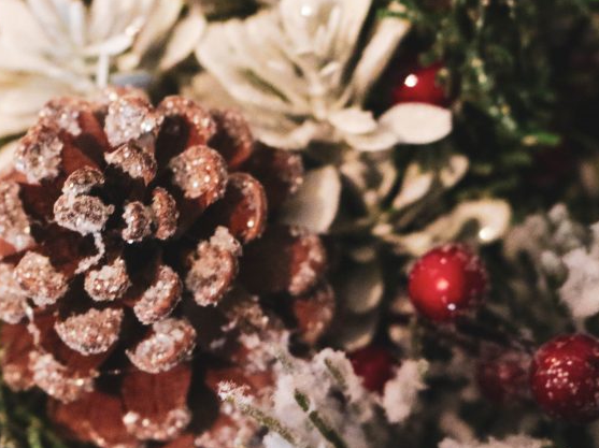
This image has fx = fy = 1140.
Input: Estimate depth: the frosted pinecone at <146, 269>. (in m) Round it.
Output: ~0.16 m.
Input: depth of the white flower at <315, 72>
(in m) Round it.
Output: ~0.17 m.
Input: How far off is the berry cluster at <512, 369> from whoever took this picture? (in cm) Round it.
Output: ~17 cm.
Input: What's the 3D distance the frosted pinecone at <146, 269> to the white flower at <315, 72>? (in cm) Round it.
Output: ~4 cm.
